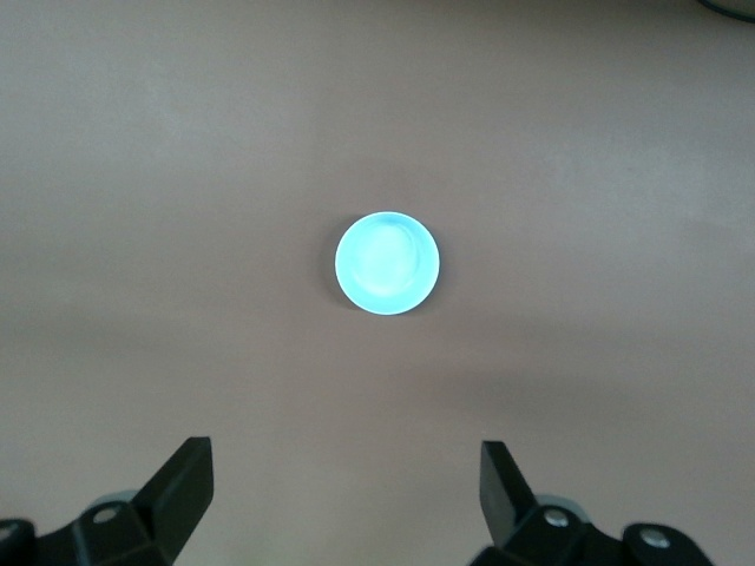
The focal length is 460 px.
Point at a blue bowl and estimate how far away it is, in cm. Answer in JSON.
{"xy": [386, 254], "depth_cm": 56.6}
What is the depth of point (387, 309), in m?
0.548
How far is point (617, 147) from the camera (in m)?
0.553
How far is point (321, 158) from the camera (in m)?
0.544
